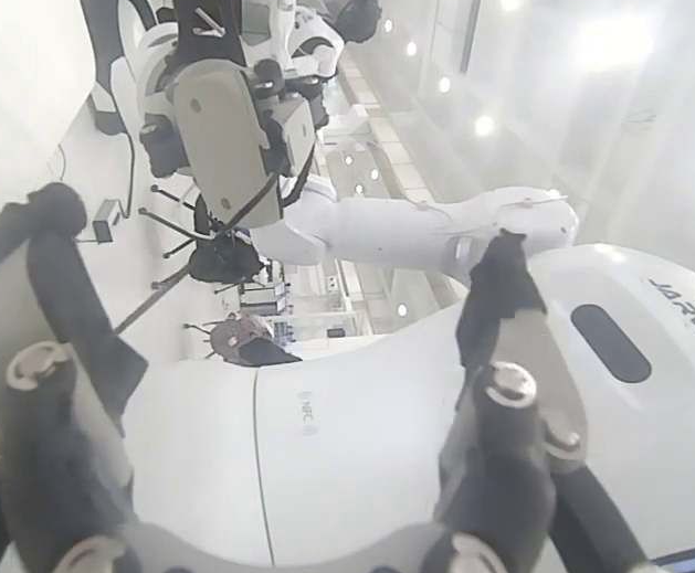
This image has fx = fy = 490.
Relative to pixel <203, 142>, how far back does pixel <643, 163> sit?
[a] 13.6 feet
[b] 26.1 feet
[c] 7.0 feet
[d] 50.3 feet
a

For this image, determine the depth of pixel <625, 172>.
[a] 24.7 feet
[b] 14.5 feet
b

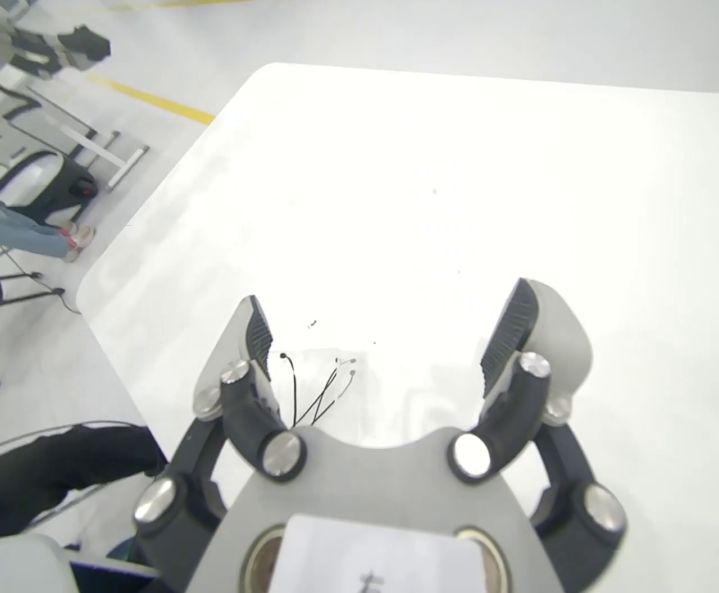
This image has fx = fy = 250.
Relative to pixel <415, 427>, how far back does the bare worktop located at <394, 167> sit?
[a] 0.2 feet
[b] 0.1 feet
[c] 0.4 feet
c

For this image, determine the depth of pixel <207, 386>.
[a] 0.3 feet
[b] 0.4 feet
a

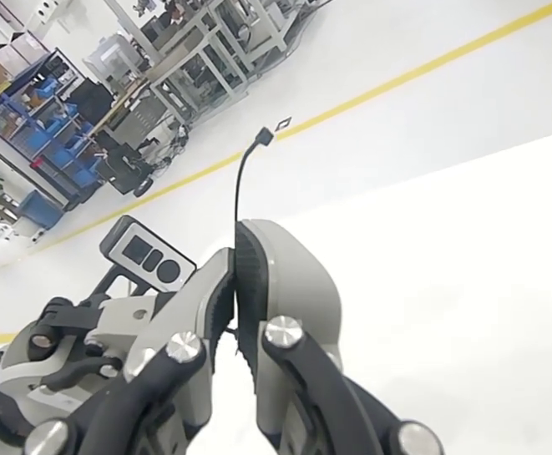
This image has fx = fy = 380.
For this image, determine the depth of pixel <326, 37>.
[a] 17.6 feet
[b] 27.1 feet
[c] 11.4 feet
c

